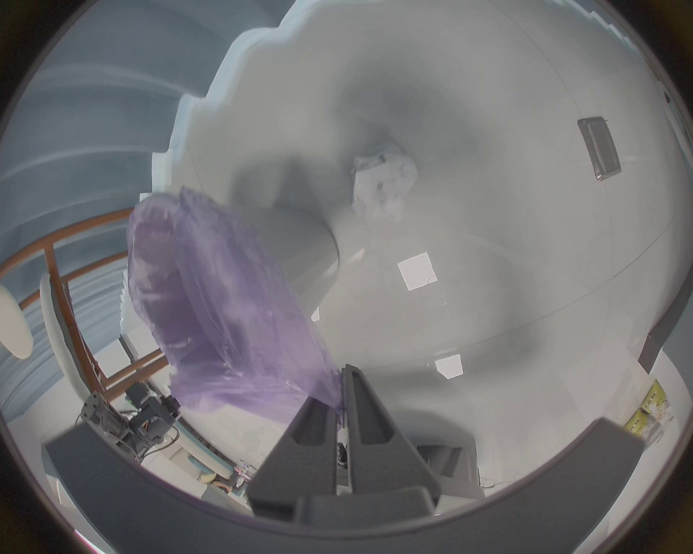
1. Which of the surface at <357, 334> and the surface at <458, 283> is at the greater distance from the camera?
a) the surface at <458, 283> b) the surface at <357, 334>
b
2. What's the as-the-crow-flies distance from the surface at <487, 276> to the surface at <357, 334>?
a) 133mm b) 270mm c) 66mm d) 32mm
b
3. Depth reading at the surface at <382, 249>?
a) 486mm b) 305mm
b
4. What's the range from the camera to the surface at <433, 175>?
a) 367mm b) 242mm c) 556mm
b
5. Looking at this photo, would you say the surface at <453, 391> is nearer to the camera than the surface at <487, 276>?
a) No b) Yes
a
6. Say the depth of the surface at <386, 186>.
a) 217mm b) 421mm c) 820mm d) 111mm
a
